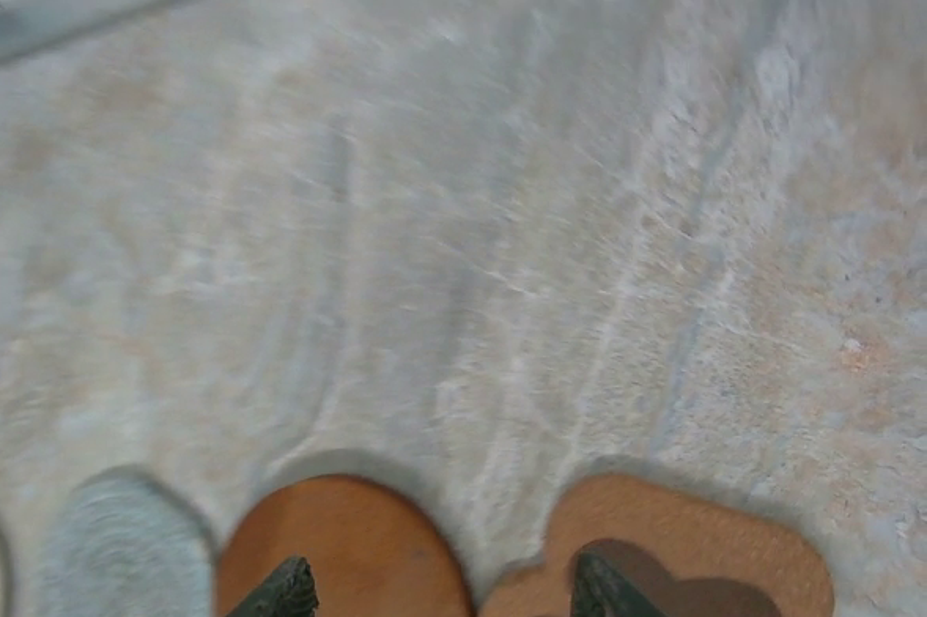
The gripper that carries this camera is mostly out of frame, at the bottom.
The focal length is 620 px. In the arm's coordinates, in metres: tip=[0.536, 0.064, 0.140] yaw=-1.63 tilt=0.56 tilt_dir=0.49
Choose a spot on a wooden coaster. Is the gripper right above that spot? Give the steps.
Wooden coaster: at (740, 581)
Going straight down, the gripper lands at: (555, 464)
Gap right in the picture: about 0.059 m
Gap up in the picture: about -0.035 m
Picture right, in the arm's axes = (cos(yaw), sin(yaw)) = (cos(-1.63), sin(-1.63)) = (-0.059, -0.998)
Picture up, in the arm's axes = (-sin(yaw), cos(yaw)) = (0.998, -0.059)
Move = gap right * picture right + gap up * picture up = 0.059 * (-0.059, -0.998) + (-0.035) * (0.998, -0.059) = (-0.038, -0.057) m
New position = tip + move = (0.536, 0.064) + (-0.038, -0.057) = (0.498, 0.007) m
Length of the move = sqrt((-0.038)^2 + (-0.057)^2) = 0.069 m
Lined up (within 0.02 m)? 0.069 >= 0.02, so no
